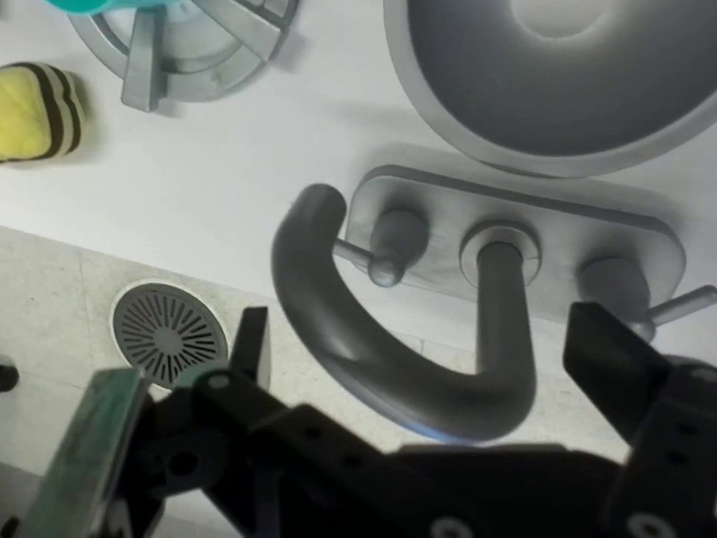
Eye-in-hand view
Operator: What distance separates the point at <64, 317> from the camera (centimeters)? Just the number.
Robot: 137.1
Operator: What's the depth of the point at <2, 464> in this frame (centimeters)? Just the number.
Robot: 174.0
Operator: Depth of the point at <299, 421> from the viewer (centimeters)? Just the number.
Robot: 9.4
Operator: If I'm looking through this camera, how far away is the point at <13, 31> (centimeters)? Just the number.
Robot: 32.2
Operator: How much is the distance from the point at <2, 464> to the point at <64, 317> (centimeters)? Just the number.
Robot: 76.2
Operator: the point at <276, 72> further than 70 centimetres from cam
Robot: No
